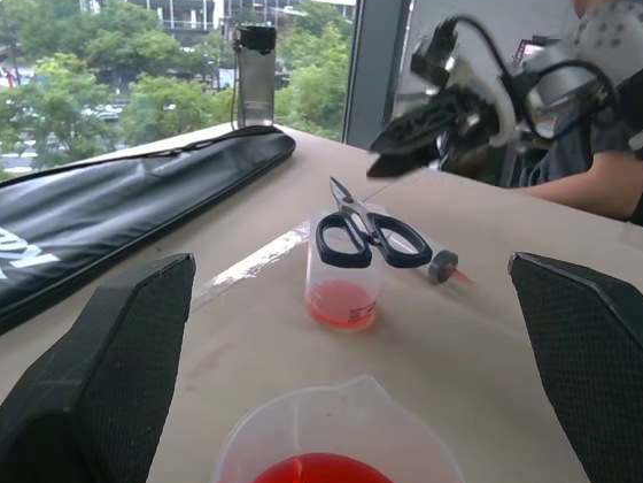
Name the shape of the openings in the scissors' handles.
Rounded loops
distance camera pixel x=597, y=480
Use cm. Tell me briefly.
It's roughly 7.1 cm from the lens.
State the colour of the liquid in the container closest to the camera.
Red
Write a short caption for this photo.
Robot workspace on a table by a window
